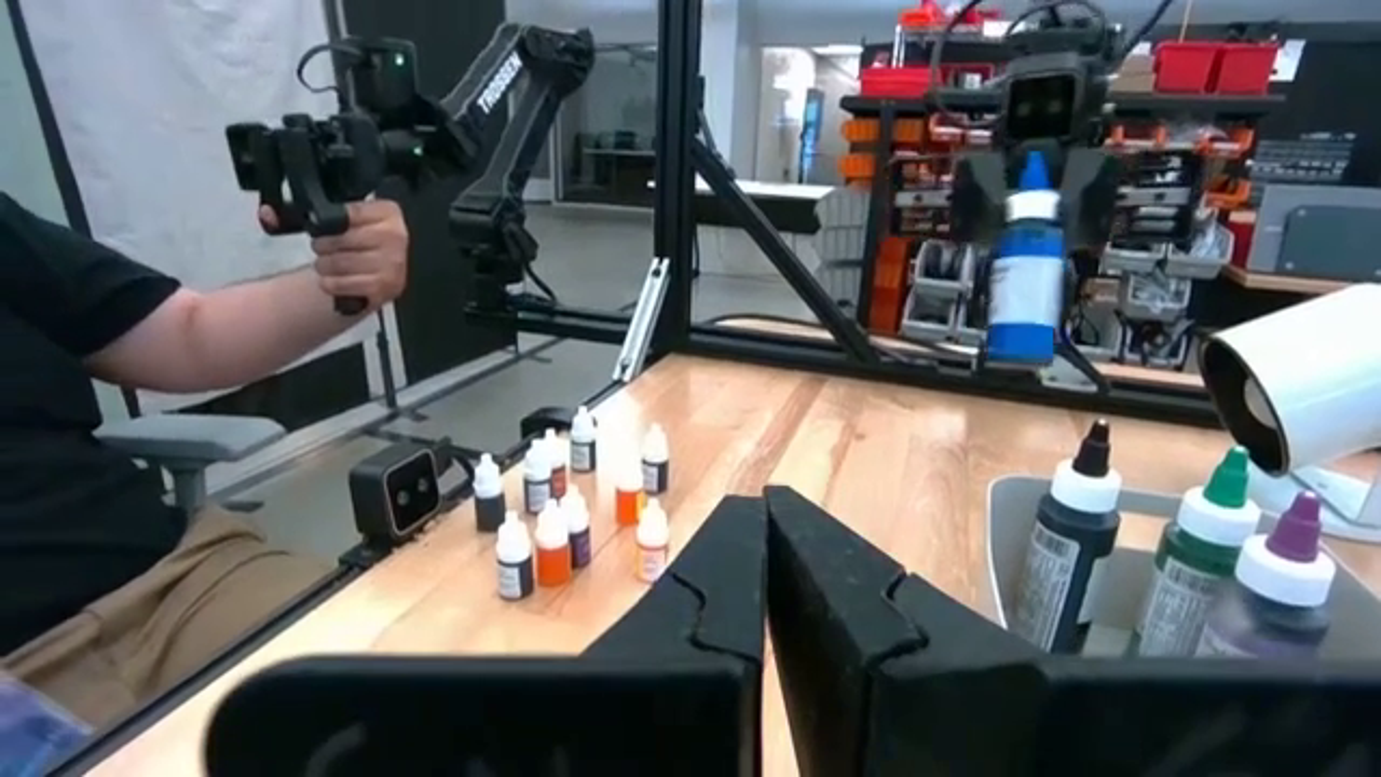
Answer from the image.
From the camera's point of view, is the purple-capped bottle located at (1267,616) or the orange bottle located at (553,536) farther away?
The orange bottle is farther.
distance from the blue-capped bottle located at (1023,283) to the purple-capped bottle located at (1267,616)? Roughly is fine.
Looks like 19 centimetres.
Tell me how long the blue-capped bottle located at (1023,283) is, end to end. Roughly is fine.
It measures roughly 12 centimetres.
